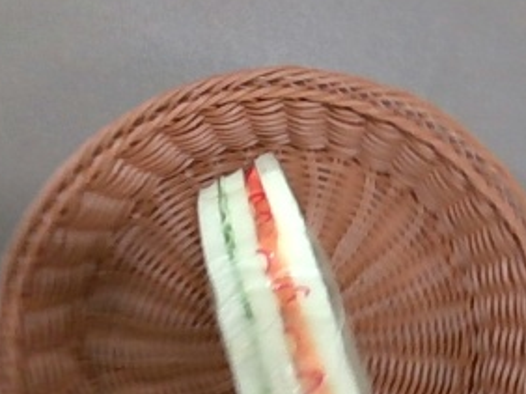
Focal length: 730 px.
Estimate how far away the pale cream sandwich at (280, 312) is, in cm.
32.0
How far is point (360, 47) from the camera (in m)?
0.396
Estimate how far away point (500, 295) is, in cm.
38.3
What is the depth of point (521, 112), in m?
0.404
